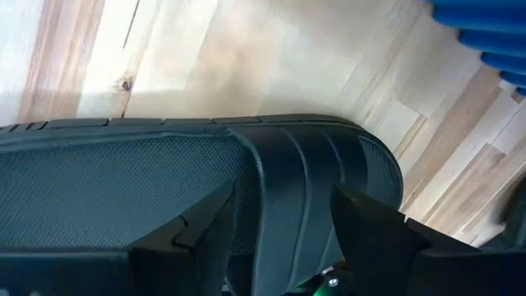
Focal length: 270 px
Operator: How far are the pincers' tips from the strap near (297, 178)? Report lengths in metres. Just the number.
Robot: 0.013
